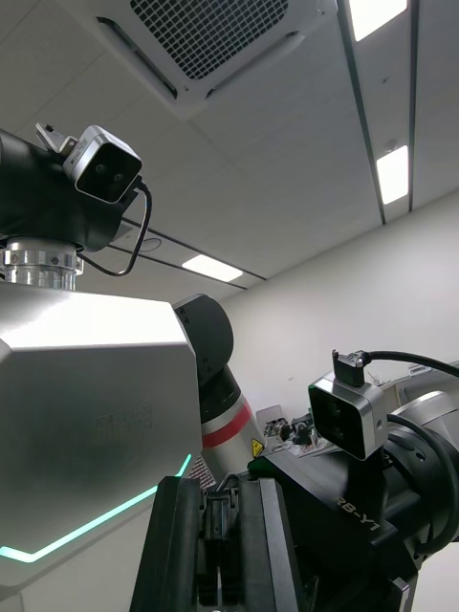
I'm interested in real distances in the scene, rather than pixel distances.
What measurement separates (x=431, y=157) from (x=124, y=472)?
14.141 ft

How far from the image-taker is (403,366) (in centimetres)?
463.6

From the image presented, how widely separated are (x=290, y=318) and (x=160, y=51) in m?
4.206

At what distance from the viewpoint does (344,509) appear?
0.213 m

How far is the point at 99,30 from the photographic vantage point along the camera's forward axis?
170.4 cm

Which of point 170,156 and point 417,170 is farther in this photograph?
point 417,170

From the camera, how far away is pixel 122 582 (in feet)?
0.833

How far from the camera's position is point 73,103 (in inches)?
82.11

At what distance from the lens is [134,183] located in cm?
30.8

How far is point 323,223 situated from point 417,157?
1209 mm

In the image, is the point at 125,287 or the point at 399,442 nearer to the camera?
the point at 399,442

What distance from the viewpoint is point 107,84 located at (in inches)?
79.87

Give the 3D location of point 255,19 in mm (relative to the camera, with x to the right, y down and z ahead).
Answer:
(156, -1424, 1839)

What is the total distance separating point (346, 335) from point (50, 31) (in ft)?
14.648

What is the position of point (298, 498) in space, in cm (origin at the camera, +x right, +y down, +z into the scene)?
(4.7, 12.0, 23.4)

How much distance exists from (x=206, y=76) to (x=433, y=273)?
12.344ft

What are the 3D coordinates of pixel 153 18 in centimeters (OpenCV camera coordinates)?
(-32.6, -133.3, 171.5)

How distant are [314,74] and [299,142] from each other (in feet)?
2.149

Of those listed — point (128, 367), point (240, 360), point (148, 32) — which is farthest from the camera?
point (240, 360)

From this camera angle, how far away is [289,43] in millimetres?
2000

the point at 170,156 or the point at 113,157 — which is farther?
the point at 170,156

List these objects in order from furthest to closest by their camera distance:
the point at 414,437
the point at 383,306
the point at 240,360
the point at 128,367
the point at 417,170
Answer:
the point at 240,360 > the point at 383,306 > the point at 417,170 > the point at 414,437 > the point at 128,367

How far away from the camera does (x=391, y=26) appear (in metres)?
2.137
